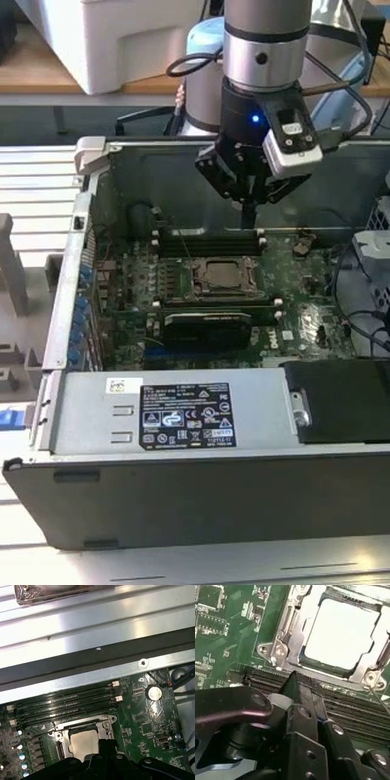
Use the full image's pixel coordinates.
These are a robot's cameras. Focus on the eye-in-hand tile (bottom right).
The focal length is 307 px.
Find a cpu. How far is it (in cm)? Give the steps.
Position in the image: (342, 634)
Edge pixels: (331, 665), (350, 604)
Size in pixels = √((350 - 331)² + (665 - 604)²) = 64 px
True size ≈ 4.4 cm
Depth = focal length · true size / size in pixels = 307 · 4.4 / 64 = 21.1 cm
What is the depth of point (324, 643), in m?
0.216
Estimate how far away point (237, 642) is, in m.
0.226
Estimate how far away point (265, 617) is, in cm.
21.6
